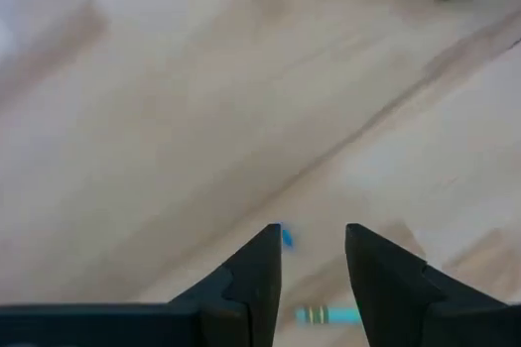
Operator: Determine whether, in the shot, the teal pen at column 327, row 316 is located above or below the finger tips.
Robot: below
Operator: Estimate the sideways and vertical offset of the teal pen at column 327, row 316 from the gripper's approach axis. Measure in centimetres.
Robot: 1.8 right; 10.4 down
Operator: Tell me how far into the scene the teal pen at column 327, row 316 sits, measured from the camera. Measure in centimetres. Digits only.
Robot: 21.4
